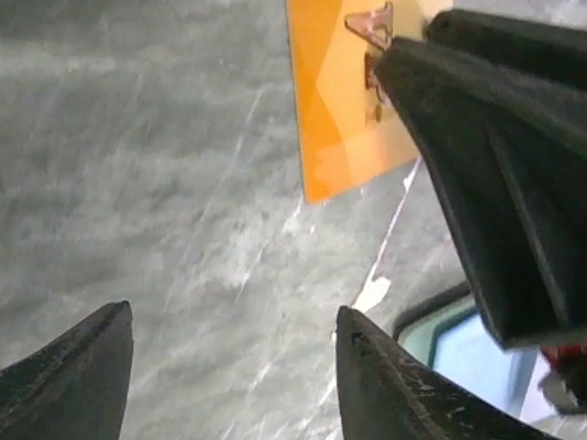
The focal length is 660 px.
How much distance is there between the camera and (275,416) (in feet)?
0.75

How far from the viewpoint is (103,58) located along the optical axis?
138mm

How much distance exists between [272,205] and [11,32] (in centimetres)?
8.2

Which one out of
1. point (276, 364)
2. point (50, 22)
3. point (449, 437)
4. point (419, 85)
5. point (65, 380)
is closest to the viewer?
point (449, 437)

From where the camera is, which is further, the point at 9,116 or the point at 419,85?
the point at 419,85

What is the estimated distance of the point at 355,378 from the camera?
0.386 ft

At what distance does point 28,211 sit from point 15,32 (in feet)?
0.13

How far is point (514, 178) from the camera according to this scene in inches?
5.74

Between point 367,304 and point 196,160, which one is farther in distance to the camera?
point 367,304

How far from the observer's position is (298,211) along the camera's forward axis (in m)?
0.19

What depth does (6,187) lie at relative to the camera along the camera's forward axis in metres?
0.14

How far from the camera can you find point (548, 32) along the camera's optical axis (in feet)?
0.53

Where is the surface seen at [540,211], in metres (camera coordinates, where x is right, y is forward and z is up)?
(0.054, 0.145, 0.002)

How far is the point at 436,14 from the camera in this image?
0.18 meters

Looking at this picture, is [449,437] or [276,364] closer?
[449,437]

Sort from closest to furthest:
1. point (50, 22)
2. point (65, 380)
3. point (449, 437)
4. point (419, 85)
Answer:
point (449, 437) < point (65, 380) < point (50, 22) < point (419, 85)

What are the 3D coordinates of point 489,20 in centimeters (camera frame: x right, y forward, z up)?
(4.9, 16.9, 5.0)

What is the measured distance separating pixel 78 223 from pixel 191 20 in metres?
0.05

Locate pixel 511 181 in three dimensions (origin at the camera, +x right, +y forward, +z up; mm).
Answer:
(48, 147, 8)

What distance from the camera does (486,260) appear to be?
164 millimetres

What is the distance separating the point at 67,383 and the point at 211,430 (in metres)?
0.12

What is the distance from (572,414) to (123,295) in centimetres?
11.3

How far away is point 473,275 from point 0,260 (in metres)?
0.11
